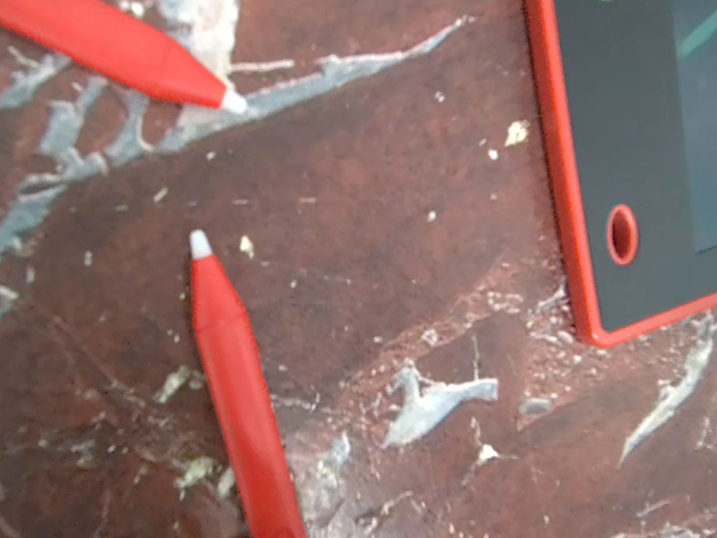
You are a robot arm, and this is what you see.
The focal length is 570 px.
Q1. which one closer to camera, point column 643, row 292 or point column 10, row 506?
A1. Point column 10, row 506

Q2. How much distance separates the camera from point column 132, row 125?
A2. 0.087 meters

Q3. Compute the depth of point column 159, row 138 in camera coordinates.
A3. 0.089 meters

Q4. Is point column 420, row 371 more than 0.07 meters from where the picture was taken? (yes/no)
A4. Yes

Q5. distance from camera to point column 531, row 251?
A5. 0.120 meters

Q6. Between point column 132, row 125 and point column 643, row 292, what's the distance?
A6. 0.104 meters

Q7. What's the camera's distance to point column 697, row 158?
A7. 0.130 meters

